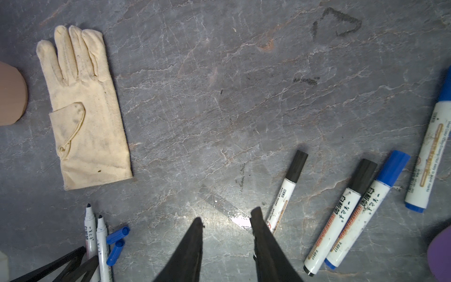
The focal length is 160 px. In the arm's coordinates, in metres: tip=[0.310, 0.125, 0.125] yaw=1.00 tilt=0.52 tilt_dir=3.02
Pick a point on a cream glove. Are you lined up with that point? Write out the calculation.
Cream glove: at (93, 153)
Going straight down, the gripper lands at: (247, 177)
Gap right in the picture ~ -0.249 m
Gap up in the picture ~ 0.025 m
Picture right, in the arm's axes = (cos(yaw), sin(yaw)) = (cos(1.00), sin(1.00)) = (0.540, 0.841)
Picture up, in the arm's axes = (-sin(yaw), cos(yaw)) = (-0.841, 0.540)
Move = gap right * picture right + gap up * picture up = -0.249 * (0.540, 0.841) + 0.025 * (-0.841, 0.540) = (-0.155, -0.196) m
New position = tip + move = (0.310, 0.125) + (-0.155, -0.196) = (0.155, -0.071) m
Length of the move = sqrt((-0.155)**2 + (-0.196)**2) = 0.250 m
Lined up (within 0.02 m)? 0.250 >= 0.02, so no
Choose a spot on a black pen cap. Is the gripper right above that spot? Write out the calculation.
Black pen cap: at (298, 162)
Going straight down, the gripper lands at: (247, 177)
Gap right in the picture ~ 0.059 m
Gap up in the picture ~ 0.020 m
Picture right, in the arm's axes = (cos(yaw), sin(yaw)) = (cos(1.00), sin(1.00)) = (0.540, 0.841)
Picture up, in the arm's axes = (-sin(yaw), cos(yaw)) = (-0.841, 0.540)
Move = gap right * picture right + gap up * picture up = 0.059 * (0.540, 0.841) + 0.020 * (-0.841, 0.540) = (0.015, 0.060) m
New position = tip + move = (0.310, 0.125) + (0.015, 0.060) = (0.325, 0.185) m
Length of the move = sqrt(0.015**2 + 0.060**2) = 0.062 m
Lined up (within 0.02 m)? 0.062 >= 0.02, so no
